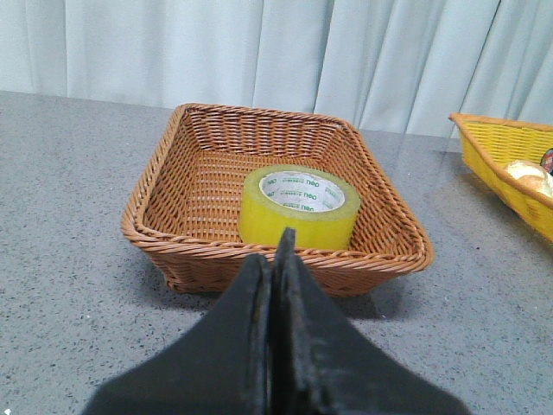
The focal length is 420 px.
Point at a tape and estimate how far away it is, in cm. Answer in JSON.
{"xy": [300, 198], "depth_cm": 44.8}
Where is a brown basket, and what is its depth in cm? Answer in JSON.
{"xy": [181, 213], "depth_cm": 43.0}
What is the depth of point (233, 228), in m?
0.42
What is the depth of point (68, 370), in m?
0.27
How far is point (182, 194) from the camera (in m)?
0.46
